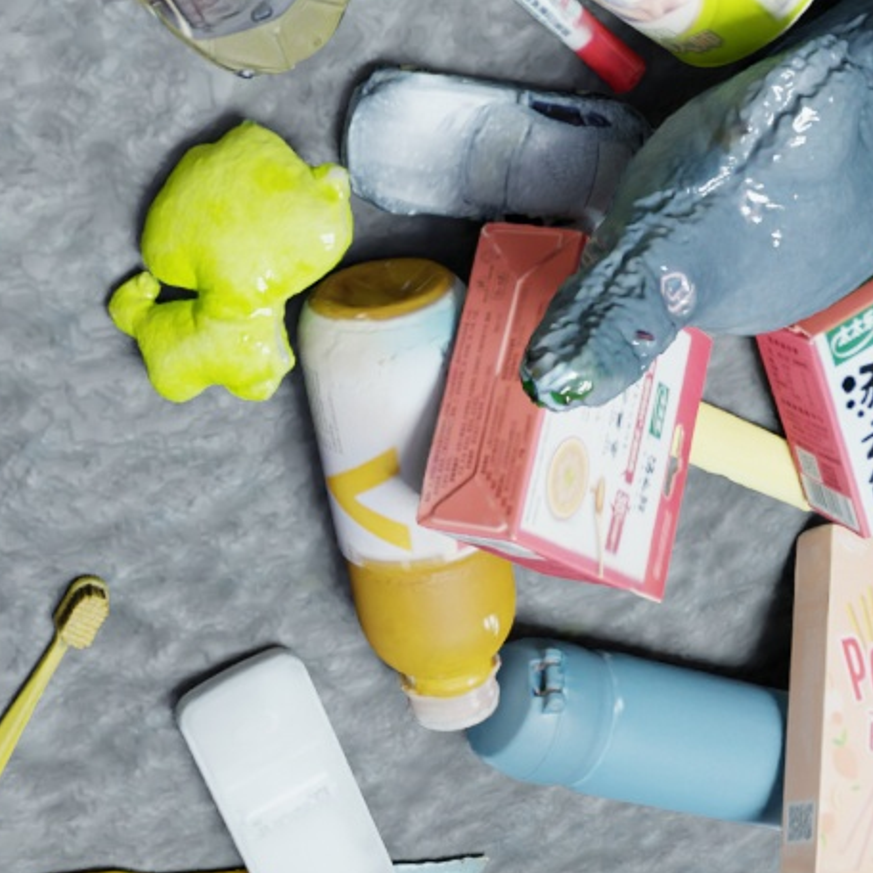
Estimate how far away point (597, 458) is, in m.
0.64
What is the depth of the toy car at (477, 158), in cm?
65.6
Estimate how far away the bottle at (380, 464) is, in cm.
68.1
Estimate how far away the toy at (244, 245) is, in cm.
62.5
